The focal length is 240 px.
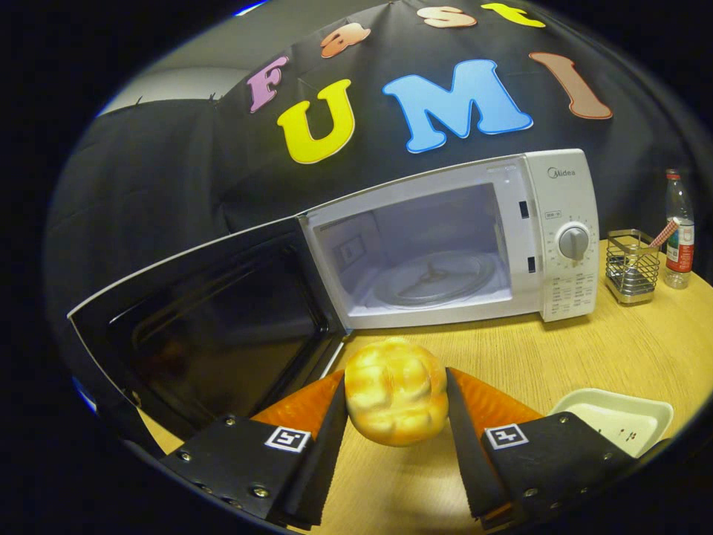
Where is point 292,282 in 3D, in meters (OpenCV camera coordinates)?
(-0.093, 0.024, 0.342)

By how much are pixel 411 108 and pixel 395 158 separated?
17.4 cm

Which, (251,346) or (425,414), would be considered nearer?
(425,414)

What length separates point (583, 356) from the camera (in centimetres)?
15.4

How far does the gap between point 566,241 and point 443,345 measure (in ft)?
0.697

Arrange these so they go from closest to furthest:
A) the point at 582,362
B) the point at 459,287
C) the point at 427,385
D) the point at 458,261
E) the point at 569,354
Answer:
the point at 427,385 < the point at 582,362 < the point at 569,354 < the point at 459,287 < the point at 458,261

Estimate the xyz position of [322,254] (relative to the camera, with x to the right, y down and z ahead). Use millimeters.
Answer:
(-51, -22, 362)

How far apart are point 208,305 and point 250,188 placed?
80.7cm

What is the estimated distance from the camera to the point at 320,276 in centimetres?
37.0

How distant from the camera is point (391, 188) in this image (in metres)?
0.263

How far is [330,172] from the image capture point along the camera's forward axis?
0.688 meters

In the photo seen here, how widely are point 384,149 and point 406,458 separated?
0.711 meters

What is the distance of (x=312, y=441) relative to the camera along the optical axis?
0.065 metres

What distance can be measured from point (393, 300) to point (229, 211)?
914 mm

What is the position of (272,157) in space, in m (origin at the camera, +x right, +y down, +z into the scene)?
(-0.324, -0.453, 0.770)

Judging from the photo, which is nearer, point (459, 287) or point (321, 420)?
point (321, 420)

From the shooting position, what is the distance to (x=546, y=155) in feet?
0.517

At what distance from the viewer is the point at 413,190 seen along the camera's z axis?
0.255 metres

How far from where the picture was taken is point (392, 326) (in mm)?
363

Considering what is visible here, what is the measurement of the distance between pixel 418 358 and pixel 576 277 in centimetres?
23.0

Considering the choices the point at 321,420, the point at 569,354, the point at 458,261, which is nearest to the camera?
the point at 321,420

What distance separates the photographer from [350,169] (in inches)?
25.77
